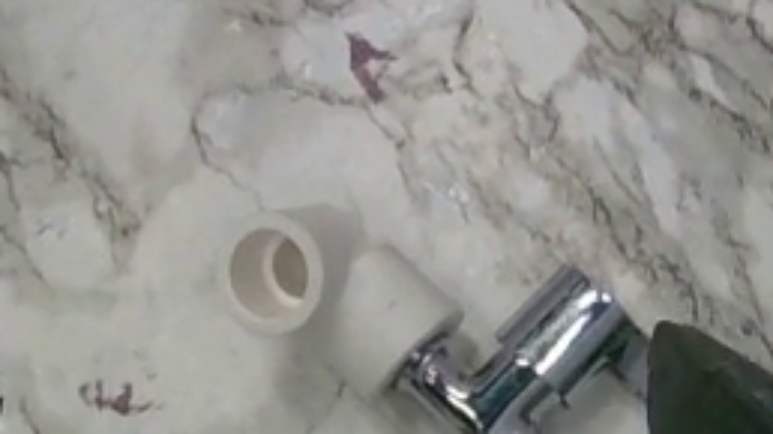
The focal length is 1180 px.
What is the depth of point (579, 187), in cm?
35.4
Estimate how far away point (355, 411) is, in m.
0.348
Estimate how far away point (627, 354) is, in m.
0.316
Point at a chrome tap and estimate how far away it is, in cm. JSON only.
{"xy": [570, 330], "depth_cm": 31.3}
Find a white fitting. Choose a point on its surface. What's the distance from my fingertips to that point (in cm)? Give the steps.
Where the fingertips would meet: at (316, 357), depth ≈ 14.9 cm
White fitting: at (304, 276), depth ≈ 32.0 cm
Ahead = object depth - fingertip depth = 32.0 - 14.9 = 17.1 cm
Right of the fingertips ≈ -1.0 cm
Down from the fingertips ≈ 0.1 cm
Distance = √(ahead² + right² + down²) = √(17.1² + (-1.0)² + 0.1²) = 17.1 cm
